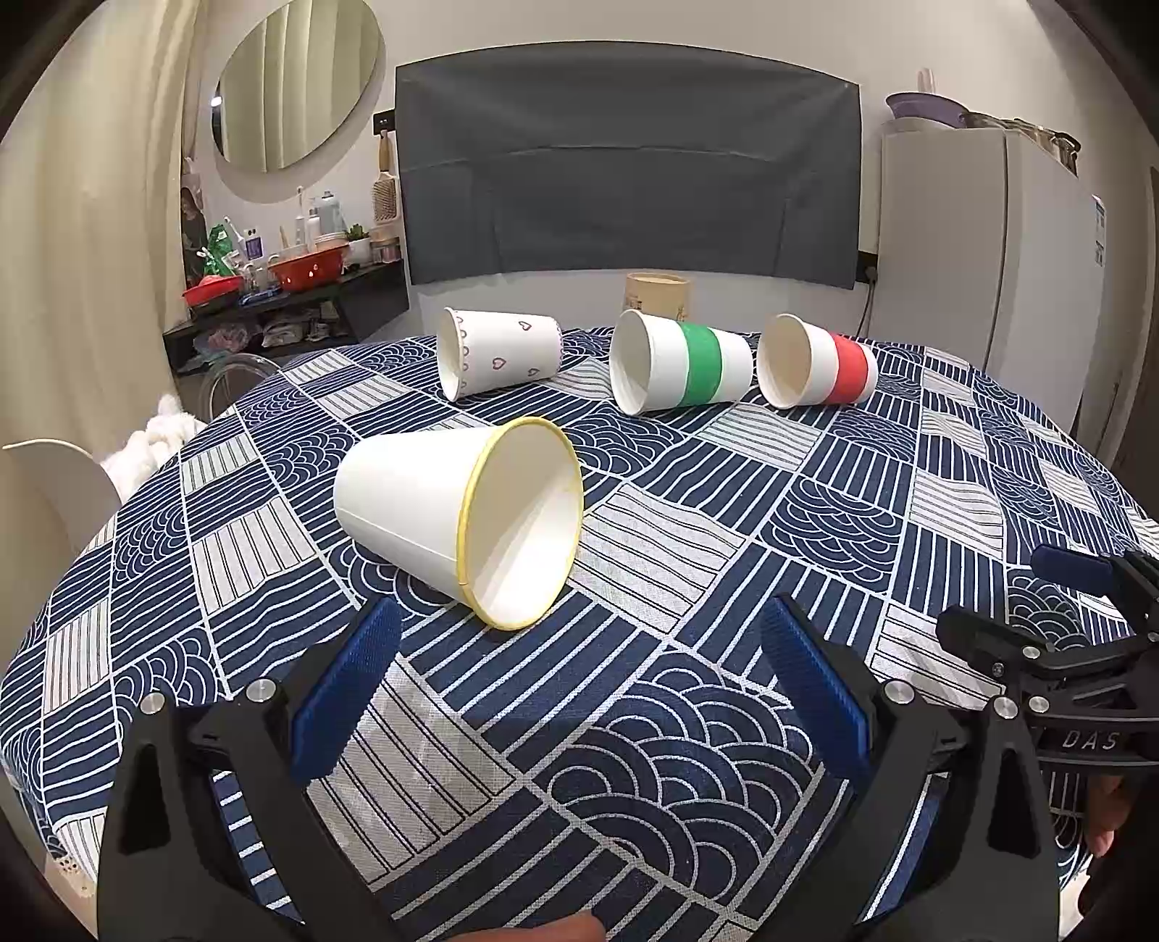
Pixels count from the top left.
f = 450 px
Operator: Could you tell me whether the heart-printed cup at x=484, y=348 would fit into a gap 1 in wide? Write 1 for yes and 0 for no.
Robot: 0
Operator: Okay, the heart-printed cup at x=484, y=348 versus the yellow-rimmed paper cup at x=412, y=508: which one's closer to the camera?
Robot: the yellow-rimmed paper cup
